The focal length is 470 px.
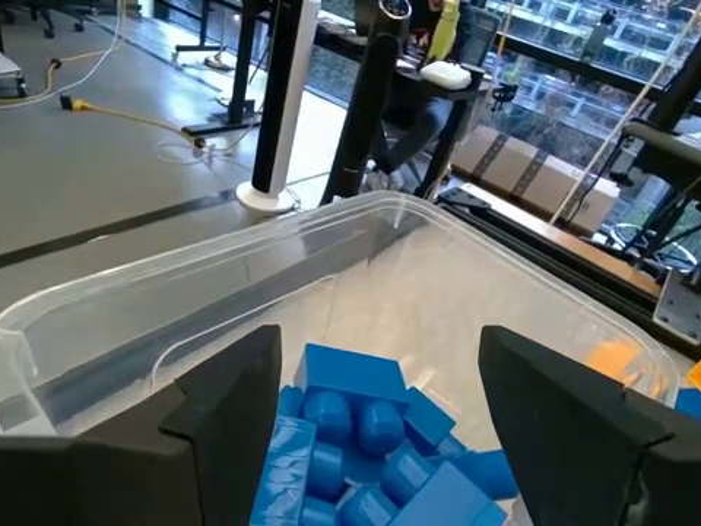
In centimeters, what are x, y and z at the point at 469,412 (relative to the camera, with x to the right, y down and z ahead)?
(9.3, 11.8, 37.4)

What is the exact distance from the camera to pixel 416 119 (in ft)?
7.28

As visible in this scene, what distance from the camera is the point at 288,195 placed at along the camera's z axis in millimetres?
2360

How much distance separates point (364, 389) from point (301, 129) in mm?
3049

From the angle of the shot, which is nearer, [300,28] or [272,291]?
[272,291]

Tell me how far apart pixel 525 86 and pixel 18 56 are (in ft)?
10.94

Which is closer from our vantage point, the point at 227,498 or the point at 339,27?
the point at 227,498

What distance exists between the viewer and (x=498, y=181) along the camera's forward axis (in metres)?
3.22

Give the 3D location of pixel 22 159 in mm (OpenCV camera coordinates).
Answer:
(-1486, -466, 2051)

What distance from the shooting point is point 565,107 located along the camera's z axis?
3.08 m

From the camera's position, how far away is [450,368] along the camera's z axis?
0.40 m

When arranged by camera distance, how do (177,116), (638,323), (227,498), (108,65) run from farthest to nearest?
(108,65) > (177,116) > (638,323) > (227,498)

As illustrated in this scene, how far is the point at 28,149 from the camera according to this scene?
6.998 ft

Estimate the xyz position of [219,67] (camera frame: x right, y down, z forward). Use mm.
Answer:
(-1029, -1528, 3659)

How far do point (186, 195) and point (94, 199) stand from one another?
0.39m

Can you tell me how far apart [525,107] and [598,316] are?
10.740 ft

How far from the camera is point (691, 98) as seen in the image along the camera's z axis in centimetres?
83.0

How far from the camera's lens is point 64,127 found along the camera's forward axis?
2.40 m

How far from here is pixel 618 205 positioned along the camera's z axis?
10.073 ft

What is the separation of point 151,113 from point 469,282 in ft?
9.71

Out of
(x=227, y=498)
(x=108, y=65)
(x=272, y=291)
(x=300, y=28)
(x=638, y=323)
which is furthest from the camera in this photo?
(x=108, y=65)

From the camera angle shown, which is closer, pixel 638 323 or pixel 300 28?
pixel 638 323

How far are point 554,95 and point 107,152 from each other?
269.5 centimetres
